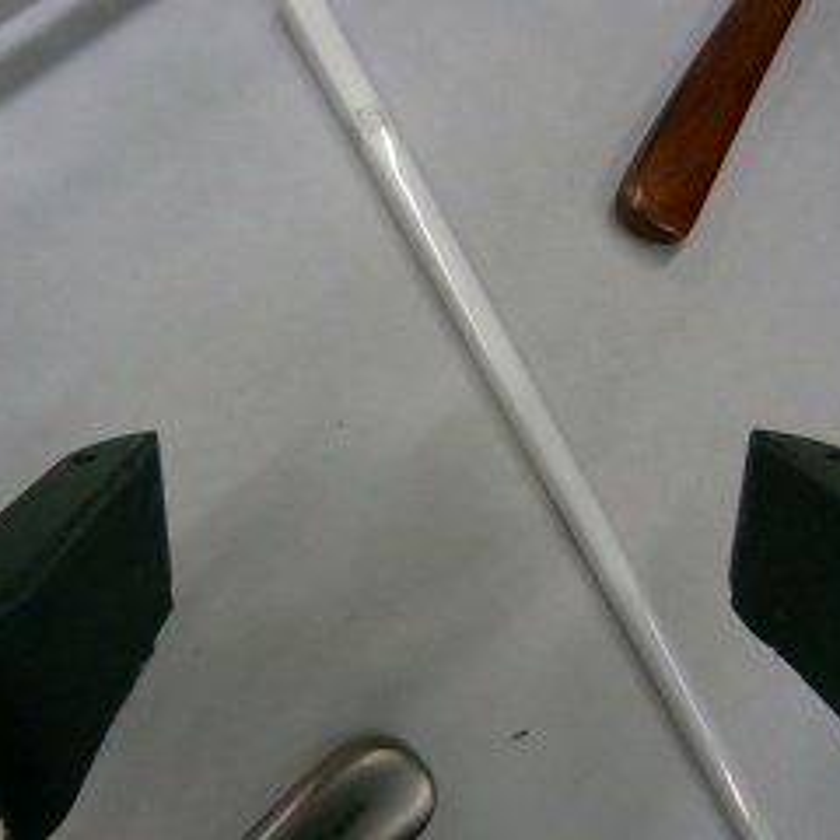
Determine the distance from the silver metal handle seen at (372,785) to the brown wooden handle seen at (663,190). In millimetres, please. Approx. 116 millimetres
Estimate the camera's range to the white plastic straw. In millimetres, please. Approx. 144 millimetres
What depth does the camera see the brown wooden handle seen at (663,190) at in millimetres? Approx. 141 millimetres
